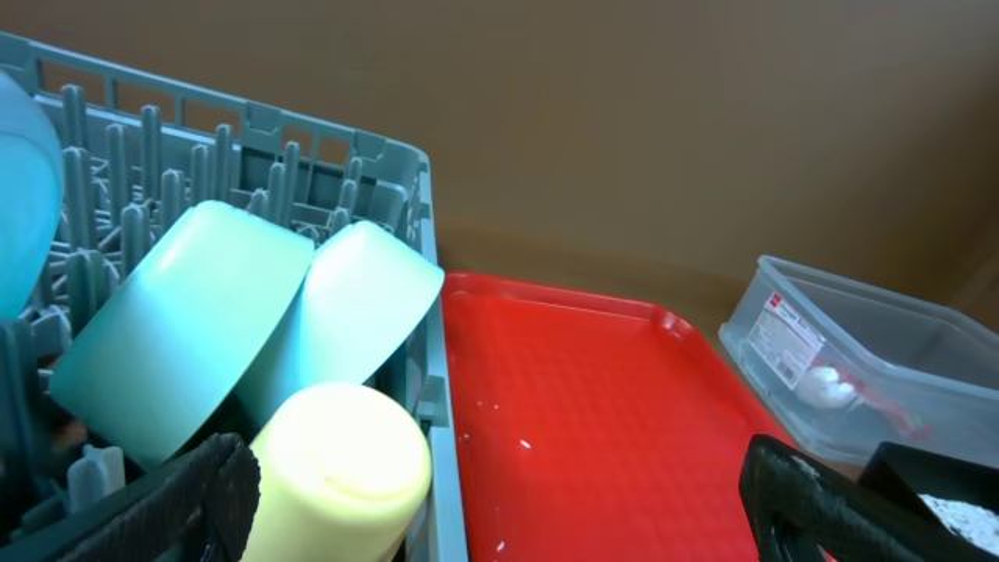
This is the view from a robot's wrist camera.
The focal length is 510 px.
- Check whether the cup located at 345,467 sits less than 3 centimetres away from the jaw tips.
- no
